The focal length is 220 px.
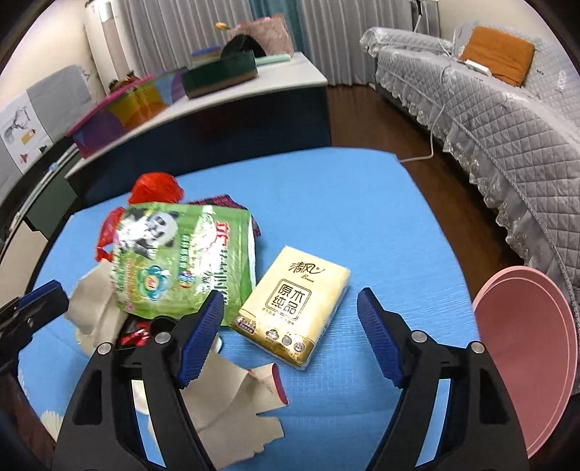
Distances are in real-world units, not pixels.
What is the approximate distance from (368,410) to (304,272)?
10.4 centimetres

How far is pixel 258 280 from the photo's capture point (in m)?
0.178

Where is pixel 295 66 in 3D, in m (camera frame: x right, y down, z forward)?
(0.013, -0.384, 0.389)

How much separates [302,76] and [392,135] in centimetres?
87.4

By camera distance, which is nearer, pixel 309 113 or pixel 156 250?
pixel 156 250

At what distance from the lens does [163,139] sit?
0.275 metres

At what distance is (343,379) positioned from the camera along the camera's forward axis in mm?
119

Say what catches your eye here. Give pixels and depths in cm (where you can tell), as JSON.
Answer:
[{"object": "grey quilted sofa", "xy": [489, 109]}, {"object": "yellow tissue pack", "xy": [294, 308], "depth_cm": 13.2}]

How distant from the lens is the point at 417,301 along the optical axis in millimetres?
142

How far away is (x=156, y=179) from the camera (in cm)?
19.4

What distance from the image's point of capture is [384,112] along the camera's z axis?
3.798 feet

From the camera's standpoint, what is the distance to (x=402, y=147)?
2.815 ft

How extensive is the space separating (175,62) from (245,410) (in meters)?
2.418

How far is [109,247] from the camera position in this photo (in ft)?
0.695

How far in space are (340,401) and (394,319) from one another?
7.4 centimetres

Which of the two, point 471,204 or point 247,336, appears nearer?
point 247,336

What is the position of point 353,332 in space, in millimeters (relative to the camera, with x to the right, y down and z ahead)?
(44, 65, 139)
